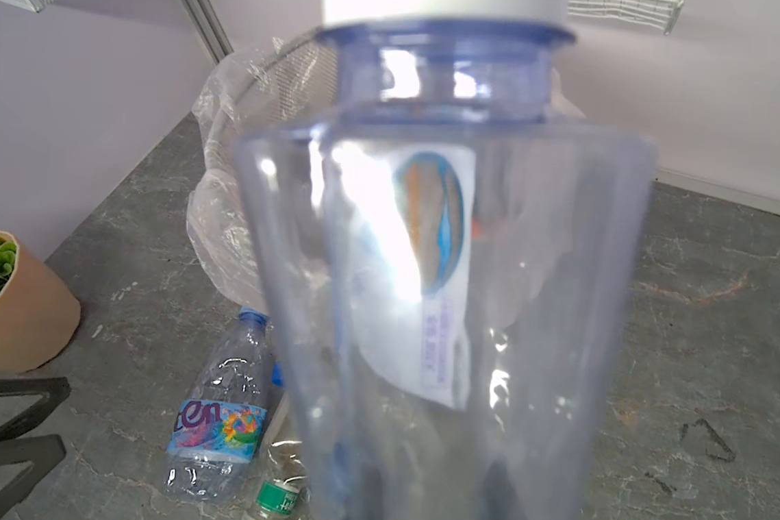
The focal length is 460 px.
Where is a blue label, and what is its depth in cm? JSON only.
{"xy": [216, 428], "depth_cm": 46.7}
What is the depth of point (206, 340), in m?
0.576
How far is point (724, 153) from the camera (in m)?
0.595
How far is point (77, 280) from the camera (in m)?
0.651
